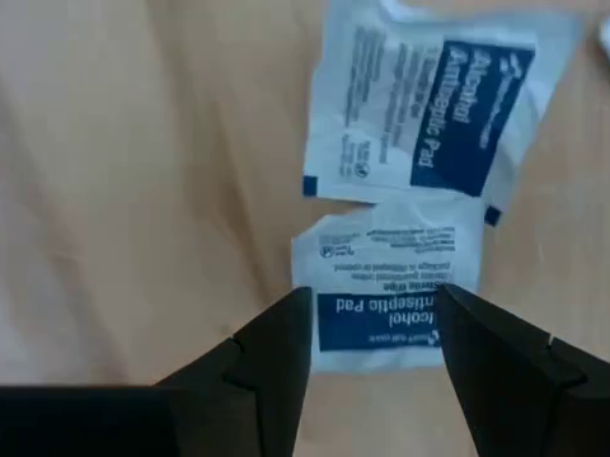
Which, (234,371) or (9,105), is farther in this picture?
(9,105)

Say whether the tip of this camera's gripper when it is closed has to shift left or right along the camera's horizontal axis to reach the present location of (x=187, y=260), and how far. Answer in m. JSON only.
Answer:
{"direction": "left", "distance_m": 0.048}

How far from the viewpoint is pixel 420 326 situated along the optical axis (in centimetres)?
11.0

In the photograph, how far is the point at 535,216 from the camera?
10.1 centimetres

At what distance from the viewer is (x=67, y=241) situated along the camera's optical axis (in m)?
0.110

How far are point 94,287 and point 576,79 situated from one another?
13.1 cm

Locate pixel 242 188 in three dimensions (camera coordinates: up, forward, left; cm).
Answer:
(1.0, 10.4, 1.5)

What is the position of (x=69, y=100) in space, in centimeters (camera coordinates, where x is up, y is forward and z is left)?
(3.0, 10.0, 5.5)

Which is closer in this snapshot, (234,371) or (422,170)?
(234,371)

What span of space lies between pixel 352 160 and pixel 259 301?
1.76 inches

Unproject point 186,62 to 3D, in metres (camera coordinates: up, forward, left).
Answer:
(0.038, 0.096, 0.027)

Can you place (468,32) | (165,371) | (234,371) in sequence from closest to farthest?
1. (234,371)
2. (468,32)
3. (165,371)

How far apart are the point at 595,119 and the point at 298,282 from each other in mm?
83

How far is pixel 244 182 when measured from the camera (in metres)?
0.103

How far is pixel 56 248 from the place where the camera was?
0.111m

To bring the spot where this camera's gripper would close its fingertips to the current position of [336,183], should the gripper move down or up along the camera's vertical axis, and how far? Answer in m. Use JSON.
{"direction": "up", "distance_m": 0.030}

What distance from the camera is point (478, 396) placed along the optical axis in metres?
0.079

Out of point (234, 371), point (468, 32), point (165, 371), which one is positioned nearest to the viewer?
point (234, 371)

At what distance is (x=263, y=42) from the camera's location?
94 millimetres

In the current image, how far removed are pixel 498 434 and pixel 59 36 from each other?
12.3 centimetres

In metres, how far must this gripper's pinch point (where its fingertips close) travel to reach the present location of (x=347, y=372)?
0.024

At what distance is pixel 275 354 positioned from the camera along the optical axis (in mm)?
69

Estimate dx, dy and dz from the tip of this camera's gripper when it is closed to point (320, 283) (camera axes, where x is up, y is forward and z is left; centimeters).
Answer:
(0.5, 0.0, 1.4)

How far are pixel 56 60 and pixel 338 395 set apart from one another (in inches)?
4.38

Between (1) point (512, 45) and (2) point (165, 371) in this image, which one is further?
(2) point (165, 371)

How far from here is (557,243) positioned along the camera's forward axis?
0.103 meters

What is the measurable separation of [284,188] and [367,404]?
0.068m
